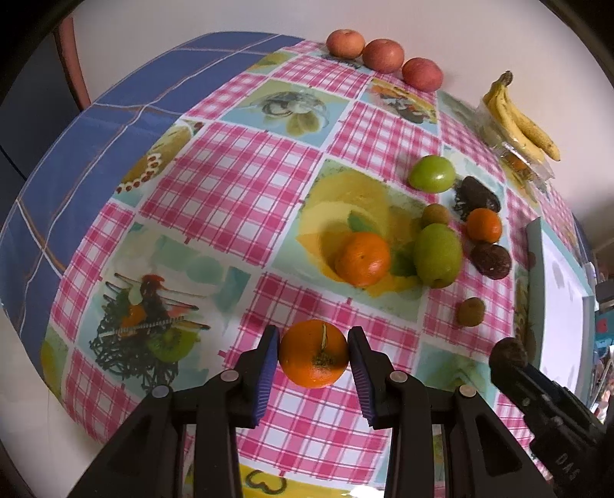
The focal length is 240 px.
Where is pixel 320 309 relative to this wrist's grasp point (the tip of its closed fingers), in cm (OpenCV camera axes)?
(0.6, -0.9, 2.2)

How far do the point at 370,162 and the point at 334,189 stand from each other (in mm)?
55

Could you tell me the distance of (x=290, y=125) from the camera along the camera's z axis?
0.670 ft

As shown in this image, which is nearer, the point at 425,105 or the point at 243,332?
the point at 243,332

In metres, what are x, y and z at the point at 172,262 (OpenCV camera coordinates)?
(-0.097, -0.005, 0.145)

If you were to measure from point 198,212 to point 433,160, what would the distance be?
0.21m

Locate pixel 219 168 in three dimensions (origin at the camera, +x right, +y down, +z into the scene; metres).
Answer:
(-0.078, -0.086, 0.175)

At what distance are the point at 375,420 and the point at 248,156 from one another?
0.673 ft

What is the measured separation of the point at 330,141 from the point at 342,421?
23.5 cm

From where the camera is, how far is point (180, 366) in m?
0.12

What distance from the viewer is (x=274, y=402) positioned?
127 mm

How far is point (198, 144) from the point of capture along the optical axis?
0.18m

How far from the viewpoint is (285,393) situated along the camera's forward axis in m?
0.13

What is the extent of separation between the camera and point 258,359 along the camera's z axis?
8.4cm

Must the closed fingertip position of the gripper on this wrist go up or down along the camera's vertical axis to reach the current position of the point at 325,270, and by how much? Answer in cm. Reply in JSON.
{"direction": "up", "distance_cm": 3.4}

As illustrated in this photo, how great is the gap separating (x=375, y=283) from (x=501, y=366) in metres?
0.11

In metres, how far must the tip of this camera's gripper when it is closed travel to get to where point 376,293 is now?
0.06

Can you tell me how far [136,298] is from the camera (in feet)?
0.43

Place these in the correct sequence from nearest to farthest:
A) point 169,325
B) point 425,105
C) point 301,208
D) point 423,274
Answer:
point 169,325, point 423,274, point 301,208, point 425,105

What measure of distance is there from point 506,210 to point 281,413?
0.34 m

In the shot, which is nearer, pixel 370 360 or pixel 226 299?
pixel 370 360

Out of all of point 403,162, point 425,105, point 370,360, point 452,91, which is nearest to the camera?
point 370,360

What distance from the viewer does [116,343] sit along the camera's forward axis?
11.7 cm

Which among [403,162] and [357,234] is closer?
[357,234]

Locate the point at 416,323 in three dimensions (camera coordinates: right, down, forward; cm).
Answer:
(7.8, 4.0, 15.9)

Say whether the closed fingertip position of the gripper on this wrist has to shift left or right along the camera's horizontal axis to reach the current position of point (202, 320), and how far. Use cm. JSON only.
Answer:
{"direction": "left", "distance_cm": 6.9}

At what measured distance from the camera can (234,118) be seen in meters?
0.20
